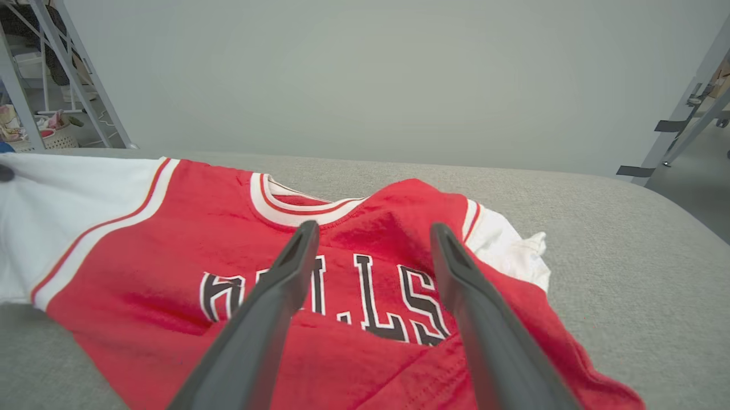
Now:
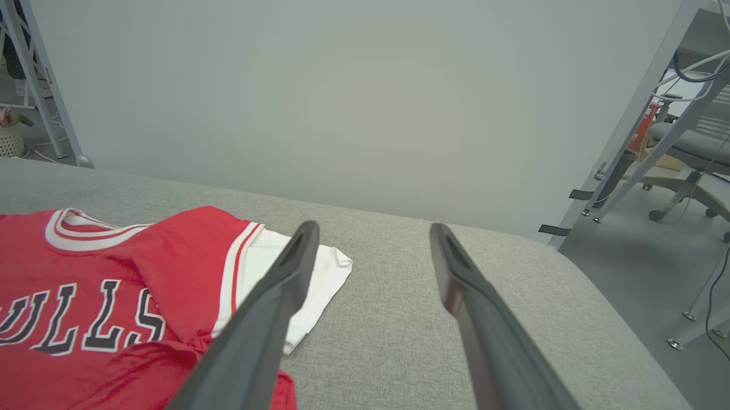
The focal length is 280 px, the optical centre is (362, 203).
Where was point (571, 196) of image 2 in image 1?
[657, 128]
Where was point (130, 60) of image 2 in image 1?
[162, 37]
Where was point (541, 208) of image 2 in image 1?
[621, 147]
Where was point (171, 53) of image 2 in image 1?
[200, 23]
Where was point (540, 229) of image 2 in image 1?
[619, 171]
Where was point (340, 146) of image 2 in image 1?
[385, 100]
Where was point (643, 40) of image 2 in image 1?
out of view
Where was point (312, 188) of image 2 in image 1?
[357, 151]
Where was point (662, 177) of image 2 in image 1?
out of view
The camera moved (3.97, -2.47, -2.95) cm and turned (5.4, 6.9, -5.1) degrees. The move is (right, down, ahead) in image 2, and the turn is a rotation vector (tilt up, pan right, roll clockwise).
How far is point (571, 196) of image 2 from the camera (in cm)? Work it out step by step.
In image 1: (657, 128)
Lens distortion: too large to triangulate
Depth by eye ≈ 57.0 cm
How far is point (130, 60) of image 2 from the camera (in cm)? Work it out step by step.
In image 1: (162, 37)
Lens distortion: too large to triangulate
Depth by eye ≈ 55.7 cm
